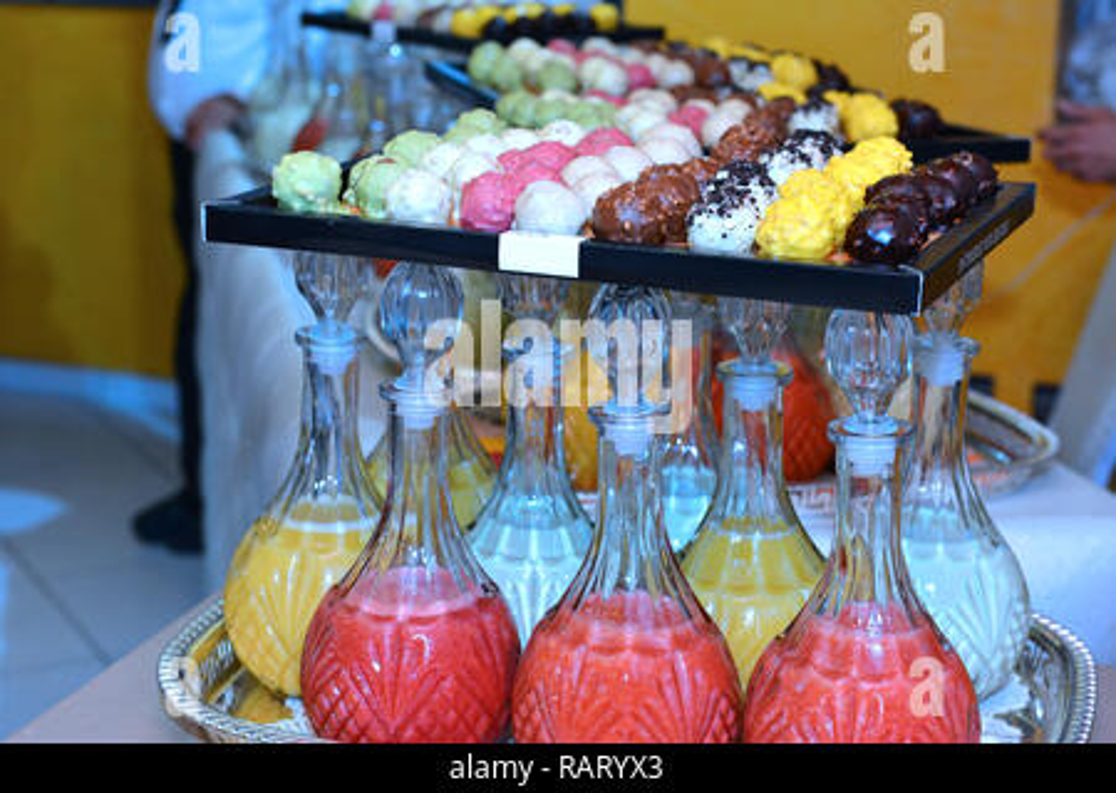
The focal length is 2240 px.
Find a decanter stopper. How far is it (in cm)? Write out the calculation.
Location: (420, 323)
Opposite edges: (420, 266), (422, 390)
Span in pixels = √((422 − 420)² + (390 − 266)²) = 124 px
Physical span ≈ 6.7 cm
Depth = focal length × physical span / span in pixels = 2240 × 6.7 / 124 = 121.0 cm
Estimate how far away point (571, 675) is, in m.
1.143
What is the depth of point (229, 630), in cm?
132.2
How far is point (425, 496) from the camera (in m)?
1.202
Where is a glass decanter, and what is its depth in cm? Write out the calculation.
Location: (412, 571)
Opposite edges: (407, 739), (422, 268)
Span in pixels = √((422 − 407)² + (739 − 268)²) = 471 px
Physical span ≈ 25.2 cm
Depth = focal length × physical span / span in pixels = 2240 × 25.2 / 471 = 119.8 cm
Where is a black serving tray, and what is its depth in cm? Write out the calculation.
Location: (641, 258)
Opposite edges: (202, 229), (998, 244)
Span in pixels = √((998 − 202)² + (244 − 229)²) = 796 px
Physical span ≈ 42.1 cm
Depth = focal length × physical span / span in pixels = 2240 × 42.1 / 796 = 118.5 cm
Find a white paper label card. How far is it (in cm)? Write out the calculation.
Location: (539, 254)
Opposite edges: (502, 251), (579, 256)
Span in pixels = √((579 − 502)² + (256 − 251)²) = 77 px
Physical span ≈ 4.1 cm
Depth = focal length × physical span / span in pixels = 2240 × 4.1 / 77 = 119.3 cm
